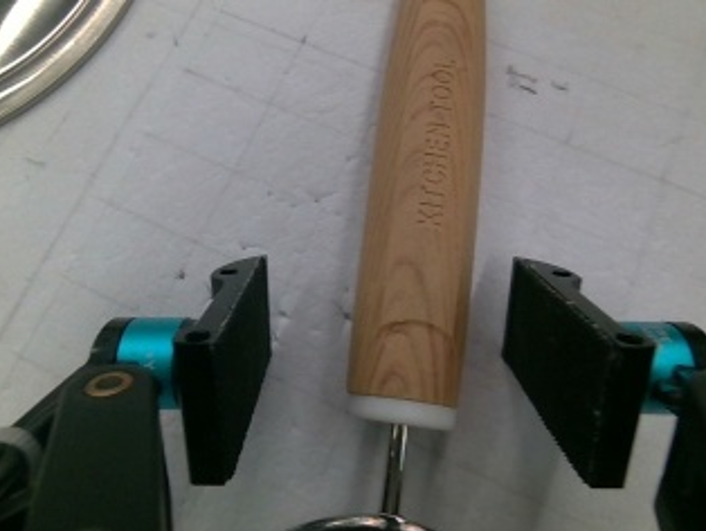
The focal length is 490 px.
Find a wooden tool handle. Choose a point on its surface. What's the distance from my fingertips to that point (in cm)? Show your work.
Where the fingertips would meet: at (383, 302), depth ≈ 11.4 cm
Wooden tool handle: at (426, 203), depth ≈ 9.5 cm
Ahead = object depth - fingertip depth = 9.5 - 11.4 = -1.9 cm
Right of the fingertips ≈ 0.7 cm
Down from the fingertips ≈ -2.0 cm
Distance = √(ahead² + right² + down²) = √((-1.9)² + 0.7² + (-2.0)²) = 2.8 cm
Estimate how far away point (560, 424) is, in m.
0.07
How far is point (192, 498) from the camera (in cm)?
10.0
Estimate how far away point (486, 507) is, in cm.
10.0
